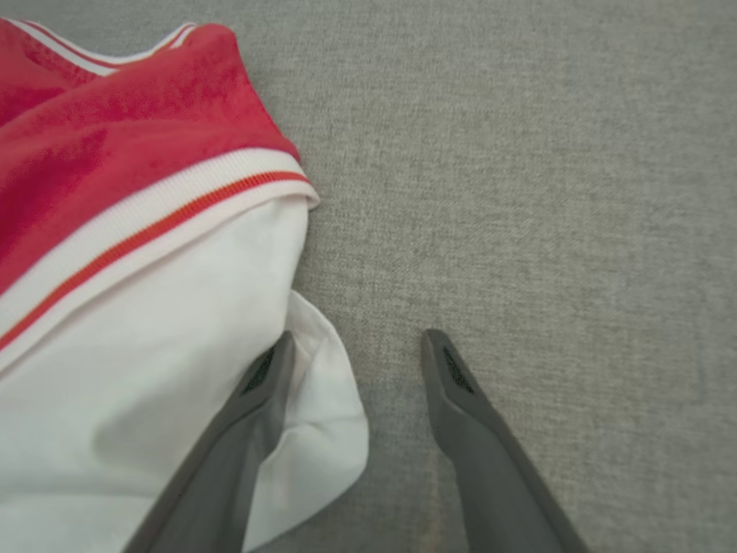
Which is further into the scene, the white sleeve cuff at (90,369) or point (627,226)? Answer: Point (627,226) is more distant.
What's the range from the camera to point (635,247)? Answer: Its depth is about 103 millimeters.
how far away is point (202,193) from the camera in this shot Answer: I'd estimate 92 millimeters.
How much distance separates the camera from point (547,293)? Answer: It's roughly 100 millimeters from the lens.
